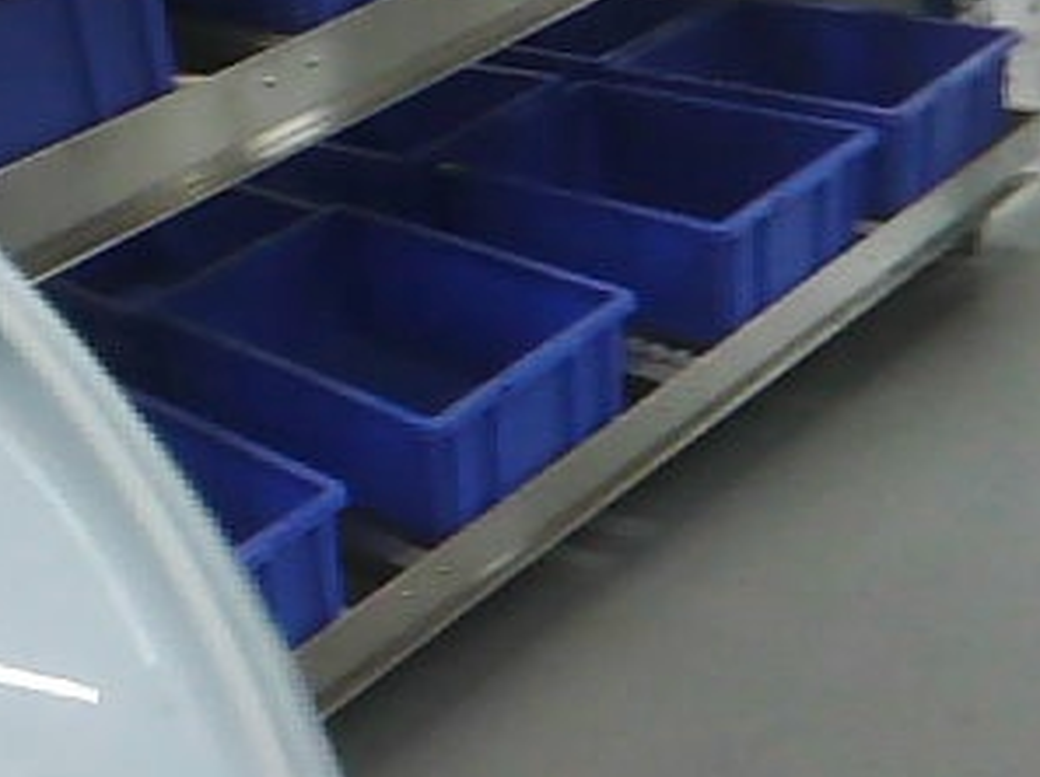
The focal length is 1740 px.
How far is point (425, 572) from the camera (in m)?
2.012
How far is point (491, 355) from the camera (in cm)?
237.0
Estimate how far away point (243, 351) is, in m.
2.152
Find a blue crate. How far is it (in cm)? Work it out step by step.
Position in the image: (698, 229)
Edges: (446, 175), (842, 247)
Size in pixels = √((842 - 446)² + (247 - 175)²) = 402 px
Actual size ≈ 58.7 cm
Depth = focal length · actual size / size in pixels = 1740 · 58.7 / 402 = 254.1 cm
